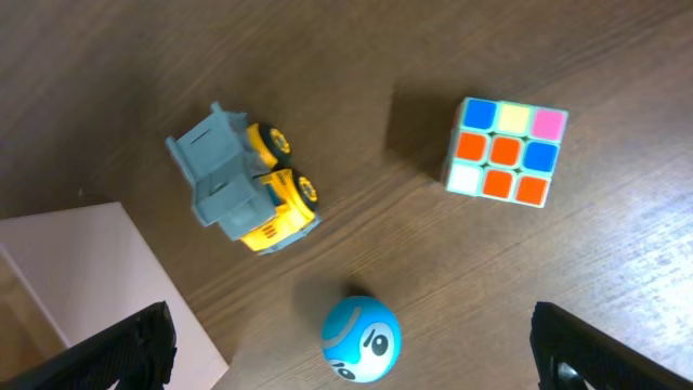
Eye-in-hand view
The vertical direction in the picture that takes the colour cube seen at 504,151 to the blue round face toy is down.
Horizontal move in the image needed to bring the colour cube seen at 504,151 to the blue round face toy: left.
